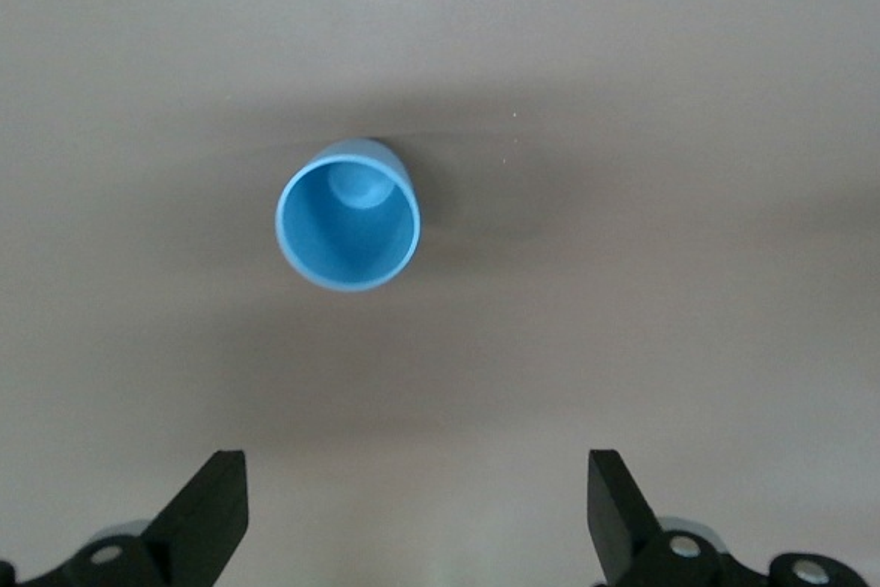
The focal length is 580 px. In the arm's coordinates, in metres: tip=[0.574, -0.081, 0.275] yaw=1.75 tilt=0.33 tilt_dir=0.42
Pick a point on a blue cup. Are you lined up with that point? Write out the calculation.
Blue cup: pixel (347, 214)
Spot straight below the gripper: (410, 231)
Gap right in the picture ~ -0.044 m
Gap up in the picture ~ -0.020 m, after correcting for the viewing angle (in raw pixels, the point is above the landing spot)
Picture right, in the arm's axes = (cos(yaw), sin(yaw)) = (cos(1.75), sin(1.75)) = (-0.178, 0.984)
Picture up, in the arm's axes = (-sin(yaw), cos(yaw)) = (-0.984, -0.178)
Move = gap right * picture right + gap up * picture up = -0.044 * (-0.178, 0.984) + (-0.020) * (-0.984, -0.178) = (0.028, -0.040) m
Target = tip + move = (0.574, -0.081) + (0.028, -0.040) = (0.602, -0.121) m
Distance to move = sqrt(0.028**2 + (-0.040)**2) = 0.049 m
Lined up (within 0.02 m)? 0.049 >= 0.02, so no
